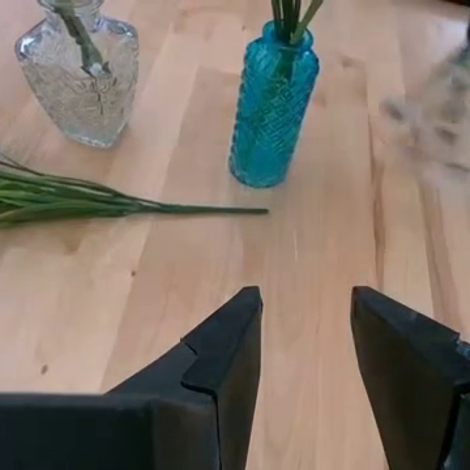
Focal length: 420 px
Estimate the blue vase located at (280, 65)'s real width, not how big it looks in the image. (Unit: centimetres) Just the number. 5.0
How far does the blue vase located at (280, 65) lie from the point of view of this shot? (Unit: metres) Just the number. 0.289
